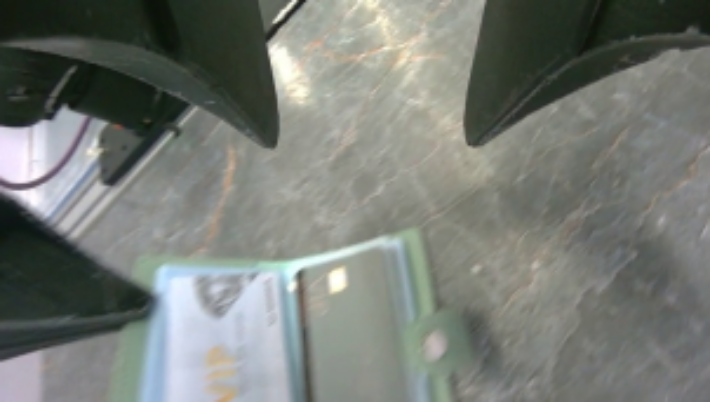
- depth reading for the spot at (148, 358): 18.3 cm
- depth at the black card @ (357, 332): 19.8 cm
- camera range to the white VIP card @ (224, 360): 19.5 cm
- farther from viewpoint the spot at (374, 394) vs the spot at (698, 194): The spot at (374, 394)
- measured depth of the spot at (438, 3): 22.4 cm
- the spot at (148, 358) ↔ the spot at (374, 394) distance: 10.0 cm
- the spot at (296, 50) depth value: 28.9 cm
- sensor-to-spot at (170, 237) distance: 34.0 cm
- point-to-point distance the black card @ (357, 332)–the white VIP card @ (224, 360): 6.3 cm
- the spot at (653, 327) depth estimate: 14.3 cm
